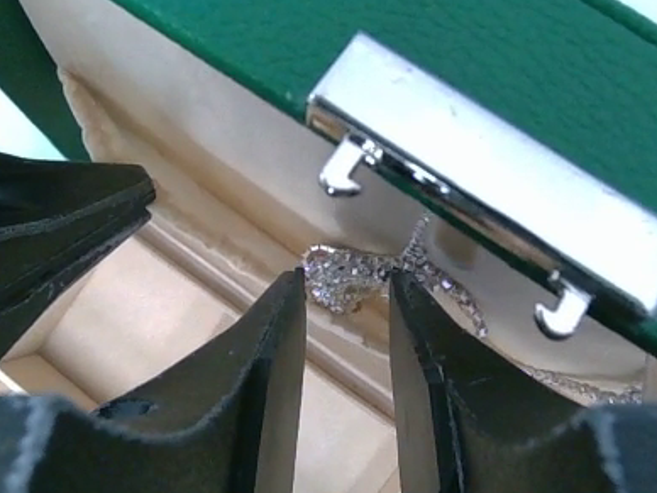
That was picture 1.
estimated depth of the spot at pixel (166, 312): 28.6 cm
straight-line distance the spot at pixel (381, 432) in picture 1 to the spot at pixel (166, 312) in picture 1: 10.3 cm
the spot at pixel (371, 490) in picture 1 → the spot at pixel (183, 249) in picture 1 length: 12.6 cm
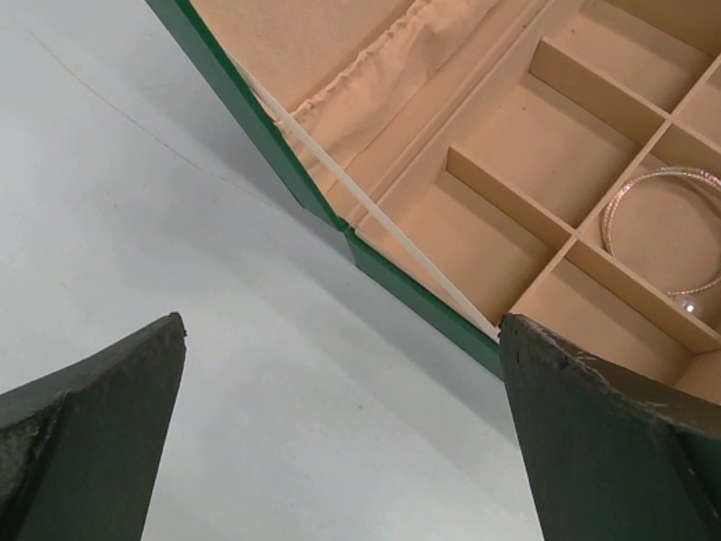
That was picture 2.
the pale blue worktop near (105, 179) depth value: 34.0 cm
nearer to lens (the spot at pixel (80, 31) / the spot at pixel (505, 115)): The spot at pixel (505, 115)
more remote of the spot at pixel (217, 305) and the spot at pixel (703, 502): The spot at pixel (217, 305)
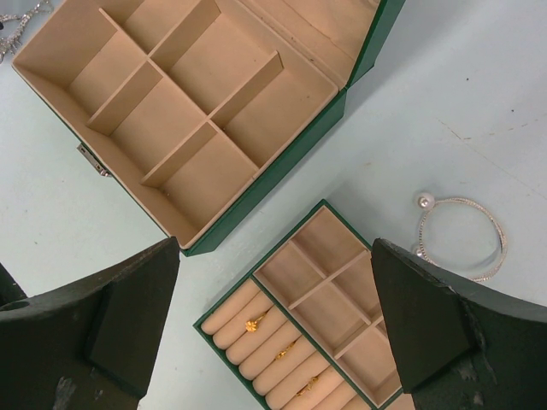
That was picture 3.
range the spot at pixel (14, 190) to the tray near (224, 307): 26.1 cm
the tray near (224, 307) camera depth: 28.5 cm
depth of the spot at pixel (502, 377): 6.5 cm
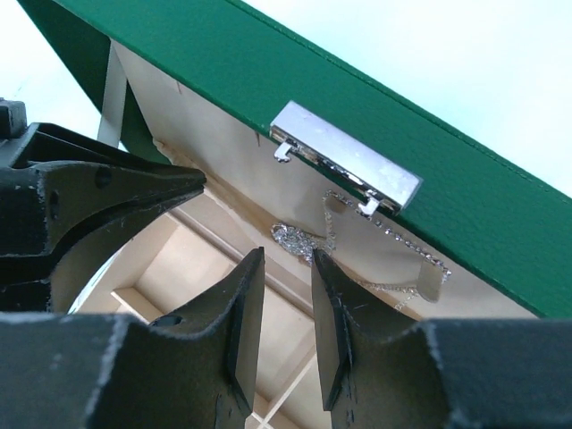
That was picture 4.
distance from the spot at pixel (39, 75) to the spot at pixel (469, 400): 43.4 cm
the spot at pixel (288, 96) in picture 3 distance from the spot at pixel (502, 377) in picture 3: 27.3 cm
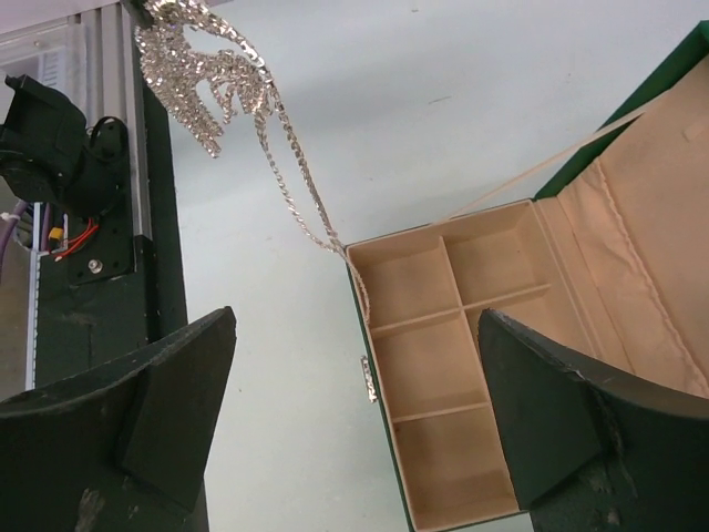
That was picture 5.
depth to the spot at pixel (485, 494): 34.6 cm
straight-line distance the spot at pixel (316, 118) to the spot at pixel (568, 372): 46.2 cm
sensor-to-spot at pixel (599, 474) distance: 7.5 cm
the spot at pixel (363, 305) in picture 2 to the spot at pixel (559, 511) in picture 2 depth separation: 19.1 cm
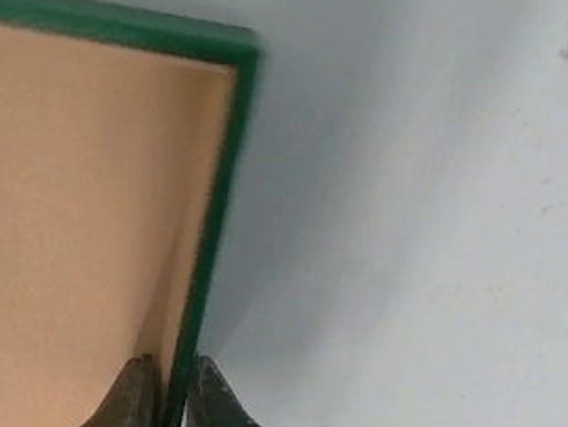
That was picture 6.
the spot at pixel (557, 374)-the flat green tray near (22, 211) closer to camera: The flat green tray near (22, 211)
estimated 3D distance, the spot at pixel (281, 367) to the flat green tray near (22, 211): 6.3 cm
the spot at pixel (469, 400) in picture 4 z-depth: 2.9 cm
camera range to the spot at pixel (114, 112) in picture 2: 35.3 cm
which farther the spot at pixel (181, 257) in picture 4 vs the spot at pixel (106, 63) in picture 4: The spot at pixel (181, 257) in picture 4
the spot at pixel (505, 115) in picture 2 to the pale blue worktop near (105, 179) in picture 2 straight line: 25.0 cm
